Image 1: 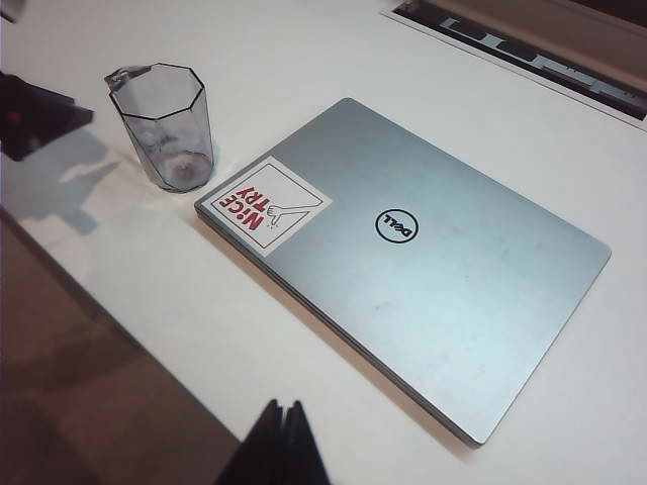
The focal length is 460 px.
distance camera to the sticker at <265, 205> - 44.2 centimeters
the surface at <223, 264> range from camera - 42.6 centimeters
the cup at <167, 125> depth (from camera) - 39.8 centimeters
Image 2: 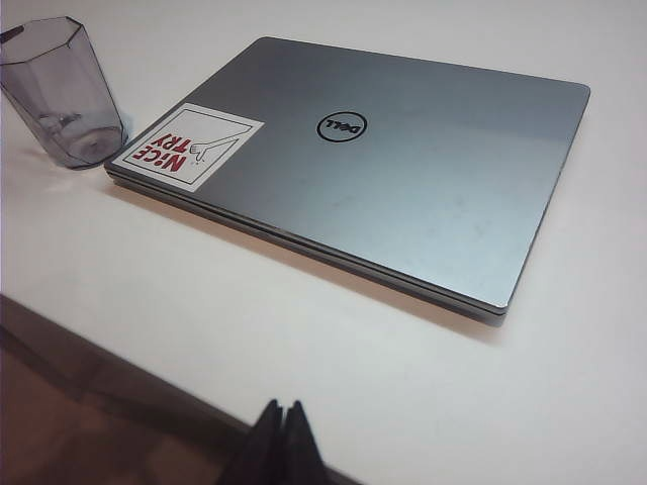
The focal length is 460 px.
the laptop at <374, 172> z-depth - 32.4 centimeters
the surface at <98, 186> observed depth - 38.8 centimeters
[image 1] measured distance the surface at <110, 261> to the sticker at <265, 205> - 15.0 centimeters
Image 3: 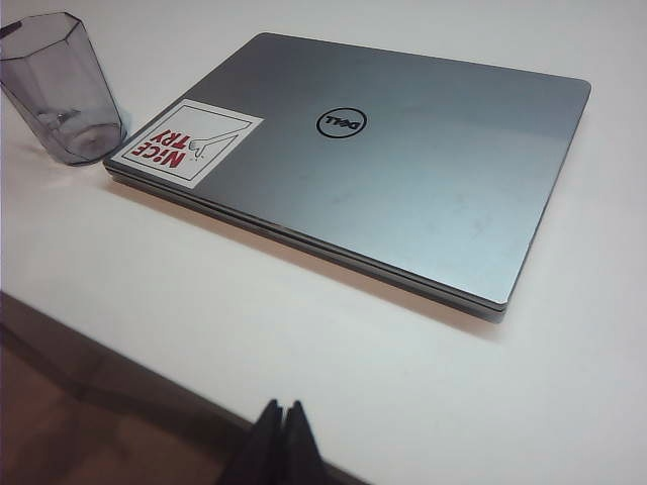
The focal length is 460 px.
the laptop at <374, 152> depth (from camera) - 33.5 centimeters
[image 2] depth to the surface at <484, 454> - 21.4 centimeters
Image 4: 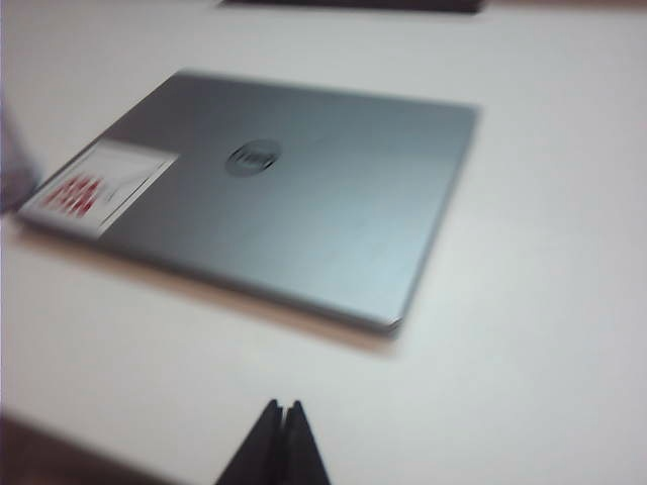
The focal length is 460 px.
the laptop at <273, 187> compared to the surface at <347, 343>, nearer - the surface at <347, 343>
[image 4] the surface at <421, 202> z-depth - 32.0 centimeters
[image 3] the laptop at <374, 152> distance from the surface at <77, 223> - 23.3 centimeters
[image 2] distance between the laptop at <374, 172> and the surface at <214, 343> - 15.6 centimeters
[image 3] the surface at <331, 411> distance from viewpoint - 23.5 centimeters
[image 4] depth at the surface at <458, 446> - 22.9 centimeters
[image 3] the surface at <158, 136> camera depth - 38.4 centimeters
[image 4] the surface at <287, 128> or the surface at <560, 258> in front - the surface at <560, 258>
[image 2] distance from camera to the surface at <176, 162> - 36.3 centimeters
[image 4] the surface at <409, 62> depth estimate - 49.9 centimeters
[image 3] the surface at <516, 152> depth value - 31.5 centimeters
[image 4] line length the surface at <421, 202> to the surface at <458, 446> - 15.8 centimeters
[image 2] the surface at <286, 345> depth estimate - 26.5 centimeters
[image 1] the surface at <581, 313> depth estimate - 40.1 centimeters
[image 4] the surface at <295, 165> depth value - 36.4 centimeters
